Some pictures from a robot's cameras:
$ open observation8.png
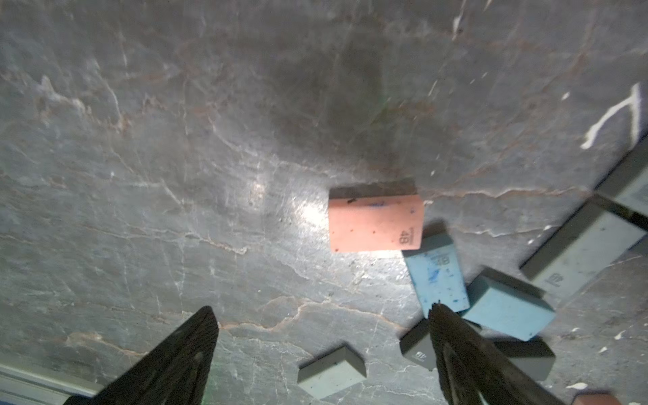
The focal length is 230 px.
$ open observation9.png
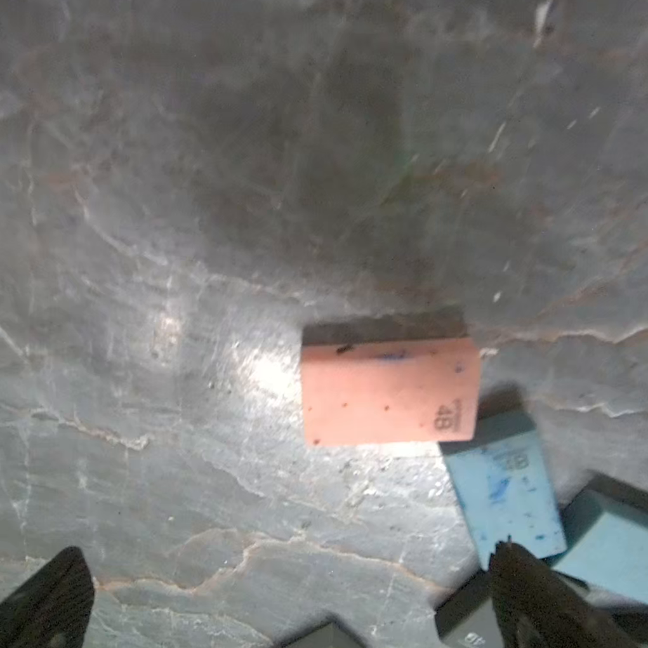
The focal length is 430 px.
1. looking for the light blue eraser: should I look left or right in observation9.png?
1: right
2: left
1
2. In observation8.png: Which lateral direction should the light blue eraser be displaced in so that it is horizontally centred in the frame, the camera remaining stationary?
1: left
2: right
1
